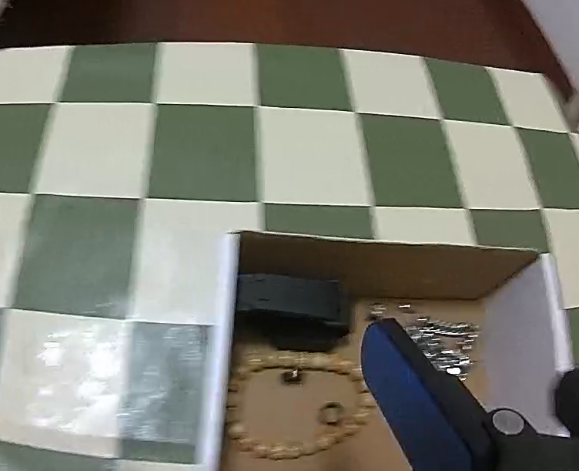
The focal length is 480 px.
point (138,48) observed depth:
34.4 cm
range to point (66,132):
29.9 cm
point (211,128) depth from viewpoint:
32.0 cm
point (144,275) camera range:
26.8 cm
